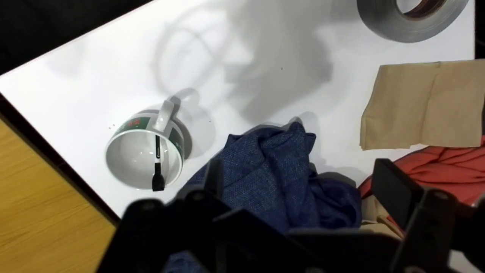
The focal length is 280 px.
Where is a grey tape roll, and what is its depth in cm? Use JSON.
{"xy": [411, 27], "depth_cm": 41.6}
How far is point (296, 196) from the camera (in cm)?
54.7
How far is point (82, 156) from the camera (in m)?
0.531
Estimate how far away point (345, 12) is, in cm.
44.0
